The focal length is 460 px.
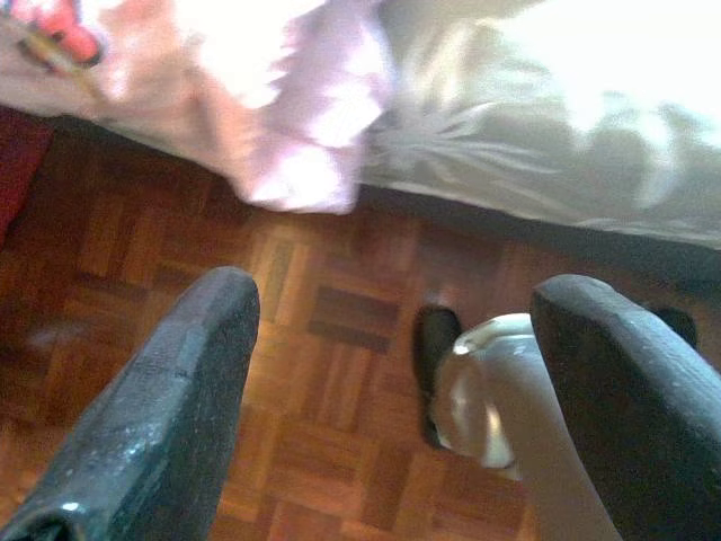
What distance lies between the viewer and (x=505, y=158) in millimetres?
303

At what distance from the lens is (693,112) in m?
0.259

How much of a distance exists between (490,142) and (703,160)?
0.123 m

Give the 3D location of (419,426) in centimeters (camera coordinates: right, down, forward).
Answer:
(9.1, 24.3, 69.3)

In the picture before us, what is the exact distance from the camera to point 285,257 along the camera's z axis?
72.0 centimetres

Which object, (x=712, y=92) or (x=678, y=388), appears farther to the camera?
(x=712, y=92)

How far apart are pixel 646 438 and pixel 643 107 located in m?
0.263

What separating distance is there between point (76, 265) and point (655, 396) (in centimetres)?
86.7

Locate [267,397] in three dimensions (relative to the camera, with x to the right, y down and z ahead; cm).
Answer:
(-14.6, 20.5, 72.0)

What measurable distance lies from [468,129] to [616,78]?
0.089 metres

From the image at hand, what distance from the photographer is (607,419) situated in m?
0.074

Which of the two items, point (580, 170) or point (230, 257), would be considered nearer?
point (580, 170)

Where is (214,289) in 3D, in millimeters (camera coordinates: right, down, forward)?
(-28, 4, 87)

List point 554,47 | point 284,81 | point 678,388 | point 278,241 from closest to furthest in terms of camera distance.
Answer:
point 678,388
point 284,81
point 554,47
point 278,241

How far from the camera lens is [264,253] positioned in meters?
0.723

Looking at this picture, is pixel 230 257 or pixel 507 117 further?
pixel 230 257

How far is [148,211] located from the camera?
74.5 cm

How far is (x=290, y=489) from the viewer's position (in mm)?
712

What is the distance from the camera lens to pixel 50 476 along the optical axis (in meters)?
0.052

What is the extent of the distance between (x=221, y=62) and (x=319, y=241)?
490mm

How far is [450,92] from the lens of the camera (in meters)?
0.286

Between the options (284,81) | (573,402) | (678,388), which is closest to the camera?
(678,388)

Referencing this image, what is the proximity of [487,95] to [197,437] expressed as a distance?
27.4 centimetres
